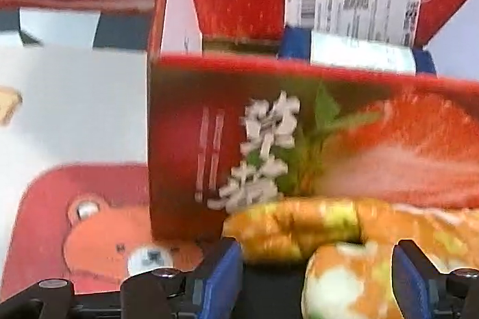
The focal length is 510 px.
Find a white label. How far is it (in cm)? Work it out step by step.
Pixel: (382, 13)
Edge pixels: (284, 12), (418, 14)
Size in the image = sqrt((418 - 284)^2 + (14 - 12)^2) = 134 px
True size: about 12.2 cm
Distance from the camera = focal length * true size / size in the image = 510 * 12.2 / 134 = 46.4 cm
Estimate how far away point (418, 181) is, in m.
0.286
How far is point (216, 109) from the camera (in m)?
0.232
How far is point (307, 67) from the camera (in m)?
0.228
